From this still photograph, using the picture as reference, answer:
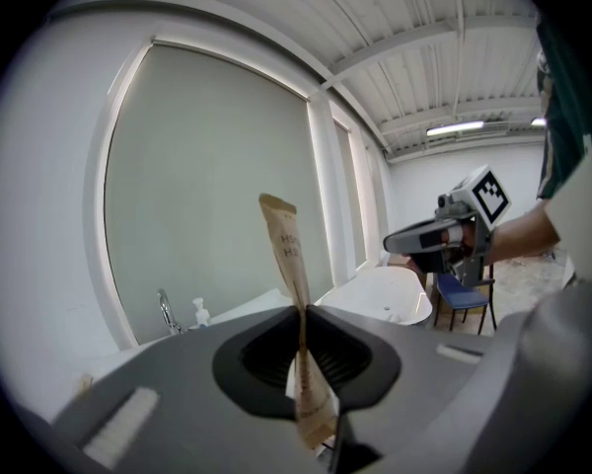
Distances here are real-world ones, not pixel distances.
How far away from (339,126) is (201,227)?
7.468ft

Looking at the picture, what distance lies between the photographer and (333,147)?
1342mm

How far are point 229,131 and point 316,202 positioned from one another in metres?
0.91

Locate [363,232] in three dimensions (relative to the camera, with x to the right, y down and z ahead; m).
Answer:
(1.028, -0.067, 2.149)

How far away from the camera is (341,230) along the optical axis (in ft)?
4.48

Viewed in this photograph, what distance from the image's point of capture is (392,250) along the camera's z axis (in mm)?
183

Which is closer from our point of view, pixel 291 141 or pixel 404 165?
pixel 291 141

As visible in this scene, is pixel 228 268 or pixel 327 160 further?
pixel 327 160

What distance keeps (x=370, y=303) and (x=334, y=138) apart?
1.82 m

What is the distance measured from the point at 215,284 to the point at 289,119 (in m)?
1.43

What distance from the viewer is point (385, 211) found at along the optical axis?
102.09 inches

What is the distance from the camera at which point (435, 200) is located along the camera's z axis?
2.79 metres

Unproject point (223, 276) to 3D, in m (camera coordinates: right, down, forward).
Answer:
(-0.386, 0.209, 0.738)

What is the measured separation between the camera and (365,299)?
1.41 m

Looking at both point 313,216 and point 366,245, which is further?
point 366,245

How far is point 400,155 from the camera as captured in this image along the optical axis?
3.13 metres

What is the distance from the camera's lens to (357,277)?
1436 millimetres

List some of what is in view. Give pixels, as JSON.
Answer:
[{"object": "packet", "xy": [284, 246]}]
